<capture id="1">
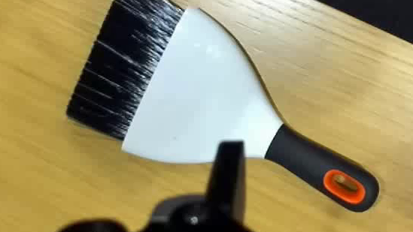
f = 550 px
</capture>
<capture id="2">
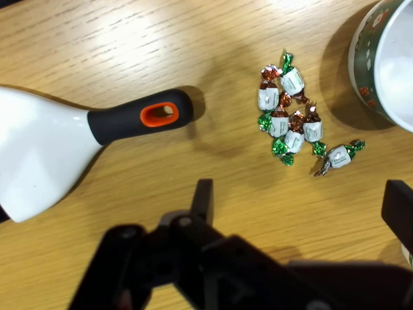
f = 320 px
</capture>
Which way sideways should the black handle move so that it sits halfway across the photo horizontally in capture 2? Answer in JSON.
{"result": "right"}
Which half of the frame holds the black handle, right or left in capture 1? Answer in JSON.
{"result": "right"}
